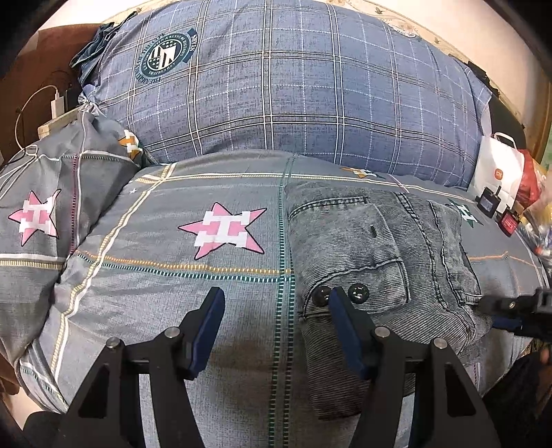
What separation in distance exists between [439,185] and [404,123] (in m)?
0.192

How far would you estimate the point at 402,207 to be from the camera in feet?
0.629

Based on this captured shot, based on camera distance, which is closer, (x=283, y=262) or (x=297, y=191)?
(x=283, y=262)

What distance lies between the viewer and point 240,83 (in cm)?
35.6

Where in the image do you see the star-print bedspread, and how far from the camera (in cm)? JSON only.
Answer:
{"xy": [172, 309], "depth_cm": 16.8}

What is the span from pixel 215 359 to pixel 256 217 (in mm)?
171

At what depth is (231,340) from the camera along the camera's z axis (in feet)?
0.507

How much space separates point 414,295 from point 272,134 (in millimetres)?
402

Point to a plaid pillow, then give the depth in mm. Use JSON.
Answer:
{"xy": [293, 90], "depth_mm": 369}

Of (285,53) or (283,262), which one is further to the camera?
(285,53)

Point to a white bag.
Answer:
[500,169]

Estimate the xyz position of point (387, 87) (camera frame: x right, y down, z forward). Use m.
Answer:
(0.272, -0.359, 0.361)

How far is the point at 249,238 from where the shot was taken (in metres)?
0.234

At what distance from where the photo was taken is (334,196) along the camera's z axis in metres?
0.215

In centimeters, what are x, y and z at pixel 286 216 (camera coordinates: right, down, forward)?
(1.5, -2.4, 26.4)

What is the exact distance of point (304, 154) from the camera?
1.486 ft

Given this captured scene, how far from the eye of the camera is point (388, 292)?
138mm

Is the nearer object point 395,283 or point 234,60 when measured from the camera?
point 395,283

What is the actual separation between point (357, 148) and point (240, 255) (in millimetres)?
393

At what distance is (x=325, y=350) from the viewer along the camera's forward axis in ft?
0.393
